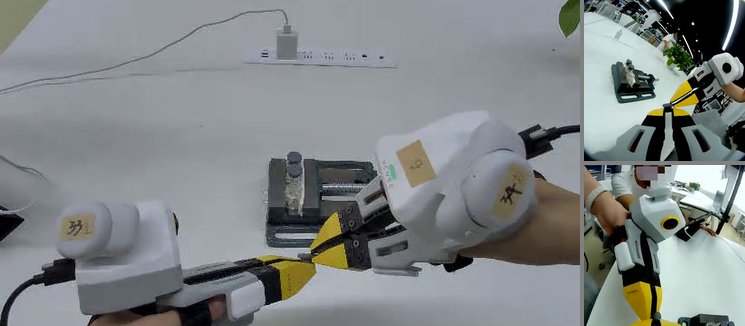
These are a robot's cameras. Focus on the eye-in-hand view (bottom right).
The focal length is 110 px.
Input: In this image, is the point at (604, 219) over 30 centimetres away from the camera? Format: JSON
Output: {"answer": false}
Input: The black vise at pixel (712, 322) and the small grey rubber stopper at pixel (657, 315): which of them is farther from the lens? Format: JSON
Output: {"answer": "black vise"}
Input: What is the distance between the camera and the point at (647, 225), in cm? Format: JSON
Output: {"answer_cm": 15.7}
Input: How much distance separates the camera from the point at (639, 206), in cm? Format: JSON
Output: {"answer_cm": 14.7}
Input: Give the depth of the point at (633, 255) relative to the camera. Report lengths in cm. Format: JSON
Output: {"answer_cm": 12.4}
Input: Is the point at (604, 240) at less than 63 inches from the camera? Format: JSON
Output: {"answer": true}
